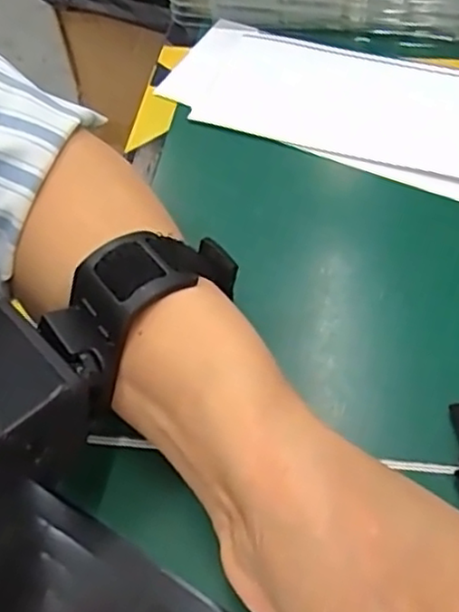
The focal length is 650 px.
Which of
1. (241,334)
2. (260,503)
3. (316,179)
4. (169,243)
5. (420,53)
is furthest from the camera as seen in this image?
(420,53)

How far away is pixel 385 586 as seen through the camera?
0.160m

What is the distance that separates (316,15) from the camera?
0.387 meters

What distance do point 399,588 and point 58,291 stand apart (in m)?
0.160

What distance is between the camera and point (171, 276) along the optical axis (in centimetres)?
22.9

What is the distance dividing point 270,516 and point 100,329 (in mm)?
94

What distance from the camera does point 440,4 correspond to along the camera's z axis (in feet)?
1.179

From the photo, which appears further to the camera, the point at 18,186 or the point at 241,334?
the point at 18,186

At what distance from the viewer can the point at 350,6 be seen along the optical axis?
0.378 m

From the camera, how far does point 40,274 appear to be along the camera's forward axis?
260 millimetres

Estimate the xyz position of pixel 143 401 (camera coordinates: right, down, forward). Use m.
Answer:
(-0.028, 0.031, 0.230)

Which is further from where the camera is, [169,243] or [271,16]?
[271,16]

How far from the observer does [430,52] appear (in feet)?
1.246

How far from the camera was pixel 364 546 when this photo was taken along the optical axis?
16.4 centimetres

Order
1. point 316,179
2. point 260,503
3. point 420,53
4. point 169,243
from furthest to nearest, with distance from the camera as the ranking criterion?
point 420,53 → point 316,179 → point 169,243 → point 260,503

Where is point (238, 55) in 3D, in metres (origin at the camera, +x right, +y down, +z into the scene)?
(0.006, -0.167, 0.421)

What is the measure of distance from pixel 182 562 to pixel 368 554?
3.99 inches

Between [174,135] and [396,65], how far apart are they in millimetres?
142

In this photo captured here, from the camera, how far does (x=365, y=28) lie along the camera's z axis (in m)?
0.385

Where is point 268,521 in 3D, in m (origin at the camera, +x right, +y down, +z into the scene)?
(0.011, 0.054, 0.174)

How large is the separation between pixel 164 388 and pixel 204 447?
0.026 m

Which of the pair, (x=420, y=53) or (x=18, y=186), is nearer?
(x=18, y=186)

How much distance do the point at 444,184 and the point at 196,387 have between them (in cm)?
19.1
